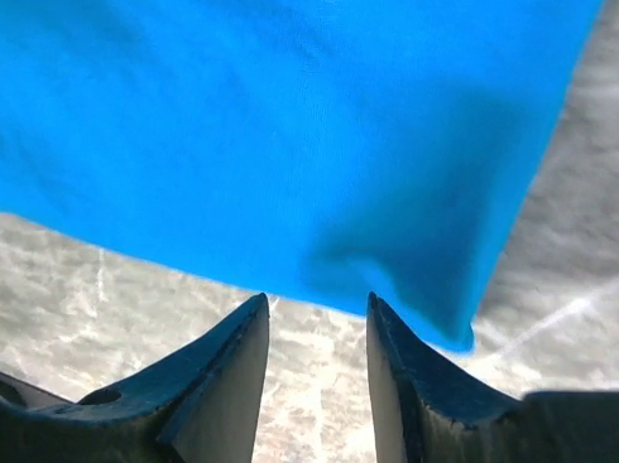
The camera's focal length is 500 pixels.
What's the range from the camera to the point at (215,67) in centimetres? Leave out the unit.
12.2
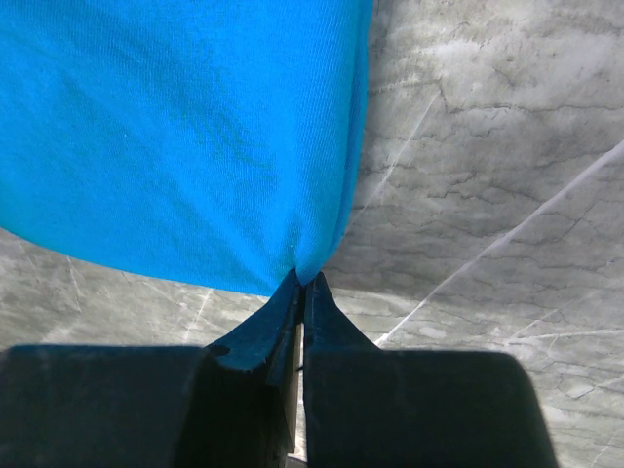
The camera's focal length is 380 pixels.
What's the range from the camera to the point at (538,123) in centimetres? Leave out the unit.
9.1
